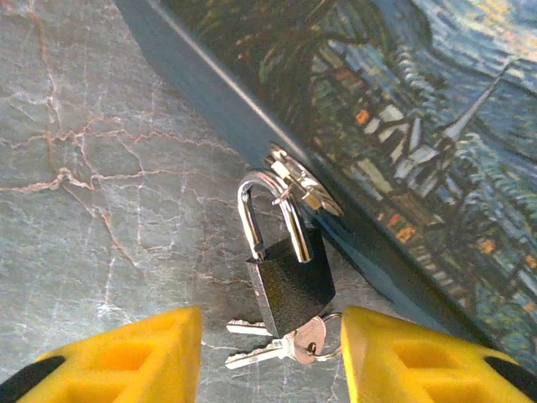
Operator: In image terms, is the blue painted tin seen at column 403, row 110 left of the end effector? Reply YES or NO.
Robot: NO
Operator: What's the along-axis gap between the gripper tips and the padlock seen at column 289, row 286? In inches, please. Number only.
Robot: 0.5
